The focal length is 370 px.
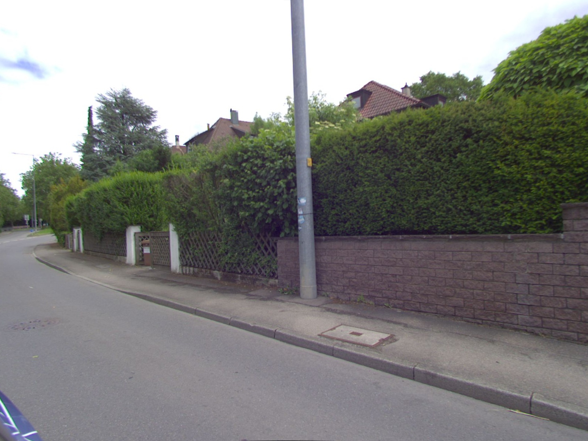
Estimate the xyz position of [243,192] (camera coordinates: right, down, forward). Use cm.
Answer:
(-109, -58, 797)

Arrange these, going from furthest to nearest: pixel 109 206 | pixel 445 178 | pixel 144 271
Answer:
pixel 109 206 → pixel 144 271 → pixel 445 178

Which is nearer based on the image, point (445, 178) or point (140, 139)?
point (445, 178)

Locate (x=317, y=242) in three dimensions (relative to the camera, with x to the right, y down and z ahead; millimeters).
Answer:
(441, 399, 6865)

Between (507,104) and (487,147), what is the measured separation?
2.04 ft

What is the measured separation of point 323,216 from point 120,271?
755cm

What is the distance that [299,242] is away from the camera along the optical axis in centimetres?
675

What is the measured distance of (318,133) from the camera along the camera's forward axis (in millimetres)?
7360

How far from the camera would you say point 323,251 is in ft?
22.2

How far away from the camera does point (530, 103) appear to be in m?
4.74

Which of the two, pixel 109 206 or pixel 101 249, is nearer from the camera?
pixel 109 206

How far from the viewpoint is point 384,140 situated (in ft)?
19.8

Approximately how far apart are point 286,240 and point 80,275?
7.22 m

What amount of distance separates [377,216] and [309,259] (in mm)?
1413

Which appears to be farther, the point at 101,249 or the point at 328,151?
the point at 101,249

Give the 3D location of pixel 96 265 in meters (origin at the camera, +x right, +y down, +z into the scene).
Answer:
(-7.16, 1.57, 13.18)

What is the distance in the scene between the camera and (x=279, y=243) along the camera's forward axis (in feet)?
24.8

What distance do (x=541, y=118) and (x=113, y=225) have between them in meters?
14.2

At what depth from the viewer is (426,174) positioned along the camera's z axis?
5534mm

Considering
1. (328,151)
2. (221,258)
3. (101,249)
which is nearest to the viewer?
(328,151)

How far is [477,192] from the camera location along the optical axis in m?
5.17

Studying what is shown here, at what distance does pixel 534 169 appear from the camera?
4726mm

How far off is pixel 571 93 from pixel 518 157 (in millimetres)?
945
